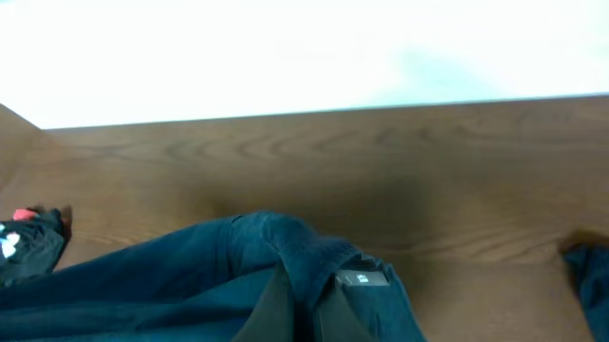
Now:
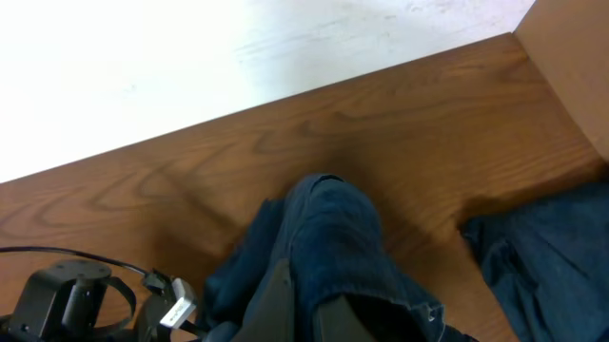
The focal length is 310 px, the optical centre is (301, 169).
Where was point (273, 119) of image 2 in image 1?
[399, 119]
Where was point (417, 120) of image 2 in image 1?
[538, 149]
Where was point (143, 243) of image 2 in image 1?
[270, 187]
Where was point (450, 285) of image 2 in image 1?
[539, 301]
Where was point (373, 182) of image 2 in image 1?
[480, 191]
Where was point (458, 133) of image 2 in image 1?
[581, 170]
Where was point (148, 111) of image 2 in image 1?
[304, 89]
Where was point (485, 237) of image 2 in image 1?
[592, 262]
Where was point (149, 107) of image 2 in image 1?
[307, 86]
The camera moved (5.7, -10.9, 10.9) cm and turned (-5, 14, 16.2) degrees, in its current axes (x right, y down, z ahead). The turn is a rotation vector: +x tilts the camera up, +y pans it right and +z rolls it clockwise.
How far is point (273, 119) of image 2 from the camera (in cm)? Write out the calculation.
Same point in image 1: (399, 119)
Lens distortion: small
Corrected for the turn = (399, 119) rotated by (5, -14, -16.2) degrees = (301, 79)
Shift in y = 79 − 119 = -40 px
Pixels from centre = 79 − 169 = -90 px
Depth = (focal length × move down − pixels from centre × move ahead) / shift = (310 × (-10.9) − (-90) × 10.9) / (-40) = (-3379 − (-981)) / (-40) = -2398 / (-40) = 60.0 cm
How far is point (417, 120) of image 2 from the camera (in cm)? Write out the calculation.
Same point in image 1: (538, 149)
Lens distortion: small
Corrected for the turn = (538, 149) rotated by (5, -14, -16.2) degrees = (423, 78)
Shift in y = 78 − 120 = -42 px
Pixels from centre = 78 − 169 = -91 px
Depth = (focal length × move down − pixels from centre × move ahead) / shift = (310 × (-10.9) − (-91) × 10.9) / (-42) = (-3379 − (-991.9)) / (-42) = -2387.1 / (-42) = 56.8 cm
